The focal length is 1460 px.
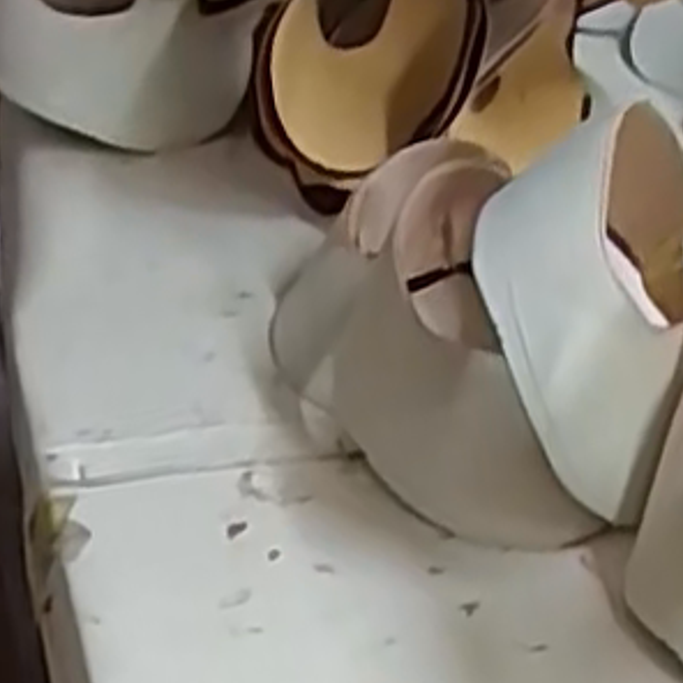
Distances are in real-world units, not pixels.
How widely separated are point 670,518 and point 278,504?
0.153m

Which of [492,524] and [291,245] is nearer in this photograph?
[492,524]

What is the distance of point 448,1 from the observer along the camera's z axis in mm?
827

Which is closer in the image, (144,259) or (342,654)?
(342,654)

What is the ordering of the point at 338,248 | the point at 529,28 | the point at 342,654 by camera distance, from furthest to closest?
the point at 529,28 → the point at 338,248 → the point at 342,654

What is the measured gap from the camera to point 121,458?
0.601 meters

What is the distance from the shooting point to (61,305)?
0.702 m

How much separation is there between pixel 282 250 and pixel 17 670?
2.990 ft

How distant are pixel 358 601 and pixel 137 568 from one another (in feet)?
0.273

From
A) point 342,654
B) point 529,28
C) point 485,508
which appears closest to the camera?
point 342,654

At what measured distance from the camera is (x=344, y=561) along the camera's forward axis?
55.2 centimetres

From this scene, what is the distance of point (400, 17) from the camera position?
2.728 ft

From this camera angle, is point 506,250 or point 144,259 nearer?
point 506,250

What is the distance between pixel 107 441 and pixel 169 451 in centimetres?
2.7

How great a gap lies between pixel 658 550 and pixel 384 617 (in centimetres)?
10.4

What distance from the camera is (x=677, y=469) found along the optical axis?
1.785 ft

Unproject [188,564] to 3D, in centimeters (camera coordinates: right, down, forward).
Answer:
(-5.7, 8.3, 54.6)

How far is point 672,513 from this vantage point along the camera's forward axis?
537 millimetres

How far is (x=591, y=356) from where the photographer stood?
0.555 meters

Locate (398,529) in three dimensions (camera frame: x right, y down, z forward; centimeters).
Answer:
(2.2, 7.3, 56.6)

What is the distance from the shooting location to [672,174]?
24.22 inches

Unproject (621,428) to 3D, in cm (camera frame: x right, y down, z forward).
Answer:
(10.7, 3.3, 55.5)

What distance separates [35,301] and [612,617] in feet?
1.046
